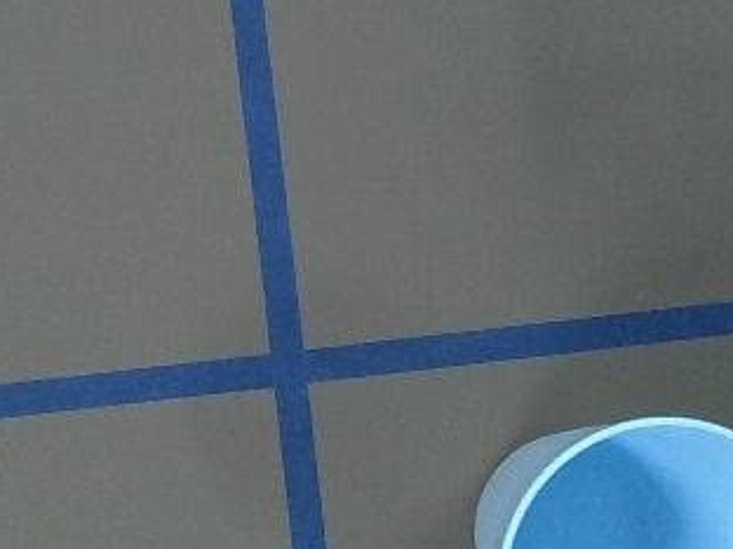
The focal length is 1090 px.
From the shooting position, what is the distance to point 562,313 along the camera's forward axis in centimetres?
33.4

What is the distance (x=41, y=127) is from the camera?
32.2cm

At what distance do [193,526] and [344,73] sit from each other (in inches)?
5.63

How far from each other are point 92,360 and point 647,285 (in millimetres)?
169

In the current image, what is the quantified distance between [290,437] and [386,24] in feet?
0.422

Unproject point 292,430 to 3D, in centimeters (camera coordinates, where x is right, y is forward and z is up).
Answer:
(-2.2, 32.5, -4.7)

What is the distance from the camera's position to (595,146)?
0.337m

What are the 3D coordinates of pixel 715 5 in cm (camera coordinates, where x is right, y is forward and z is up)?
(10.8, 34.2, 8.3)

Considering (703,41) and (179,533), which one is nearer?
(179,533)

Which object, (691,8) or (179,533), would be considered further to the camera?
(691,8)

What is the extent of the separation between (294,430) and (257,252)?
0.055 metres

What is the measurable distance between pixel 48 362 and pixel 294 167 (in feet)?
0.306

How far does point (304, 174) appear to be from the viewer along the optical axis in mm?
328

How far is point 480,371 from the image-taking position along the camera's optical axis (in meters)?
0.331

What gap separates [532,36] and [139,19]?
11.9 cm

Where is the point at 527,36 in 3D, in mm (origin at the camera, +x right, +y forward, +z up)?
(49, 336, 73)

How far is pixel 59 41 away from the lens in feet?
1.062

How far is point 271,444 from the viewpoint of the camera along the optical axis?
1.063 ft

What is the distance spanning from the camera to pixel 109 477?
31.9 cm

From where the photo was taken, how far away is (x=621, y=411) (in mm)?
334
